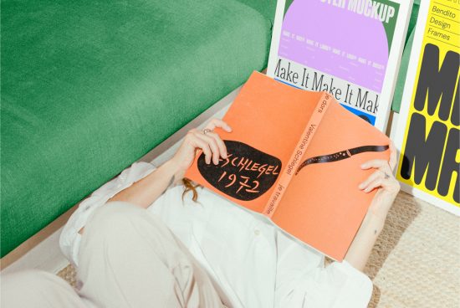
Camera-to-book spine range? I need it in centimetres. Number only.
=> 188
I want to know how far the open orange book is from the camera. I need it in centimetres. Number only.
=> 188
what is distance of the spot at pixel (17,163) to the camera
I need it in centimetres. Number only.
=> 194
